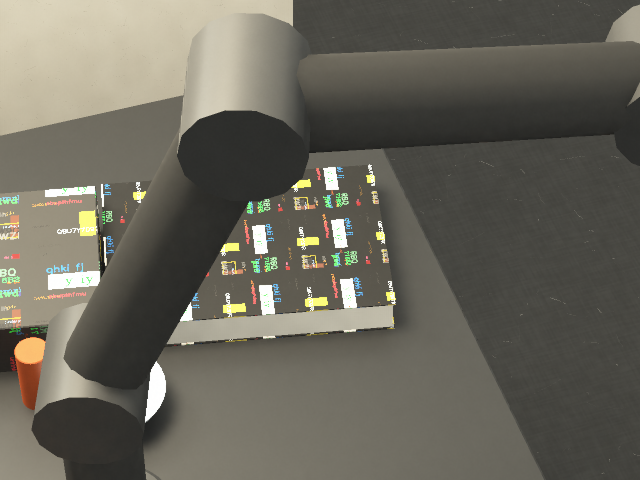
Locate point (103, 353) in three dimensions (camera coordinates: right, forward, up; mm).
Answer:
(-133, 1247, -70)

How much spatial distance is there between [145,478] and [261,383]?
0.182m

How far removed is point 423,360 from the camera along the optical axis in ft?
5.105

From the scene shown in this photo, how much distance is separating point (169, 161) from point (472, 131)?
17.2cm

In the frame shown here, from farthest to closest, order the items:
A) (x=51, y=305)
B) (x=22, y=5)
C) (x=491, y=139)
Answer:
(x=22, y=5), (x=51, y=305), (x=491, y=139)

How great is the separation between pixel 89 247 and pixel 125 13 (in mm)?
395

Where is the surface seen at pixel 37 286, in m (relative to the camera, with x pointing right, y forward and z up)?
(-0.214, 1.536, -0.035)

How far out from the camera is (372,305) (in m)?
1.554

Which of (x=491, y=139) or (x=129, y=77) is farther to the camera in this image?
(x=129, y=77)

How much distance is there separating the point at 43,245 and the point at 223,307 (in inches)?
5.80

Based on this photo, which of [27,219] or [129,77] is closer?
[27,219]

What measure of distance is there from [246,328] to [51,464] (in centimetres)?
18.5

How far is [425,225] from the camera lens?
8.748 ft

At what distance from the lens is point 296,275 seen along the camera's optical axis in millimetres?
1574

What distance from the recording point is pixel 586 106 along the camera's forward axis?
3.841 ft

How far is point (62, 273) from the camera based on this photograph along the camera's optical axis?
154.5 cm

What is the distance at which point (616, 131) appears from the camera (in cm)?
119.6

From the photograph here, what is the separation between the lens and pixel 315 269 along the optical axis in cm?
157.9

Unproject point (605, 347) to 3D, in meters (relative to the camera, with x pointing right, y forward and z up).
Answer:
(0.355, 2.529, -0.134)

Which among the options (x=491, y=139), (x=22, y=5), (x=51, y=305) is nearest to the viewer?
(x=491, y=139)

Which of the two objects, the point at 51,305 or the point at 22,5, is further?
the point at 22,5

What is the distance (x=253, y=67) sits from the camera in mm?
1092

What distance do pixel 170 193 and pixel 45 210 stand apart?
46.0cm
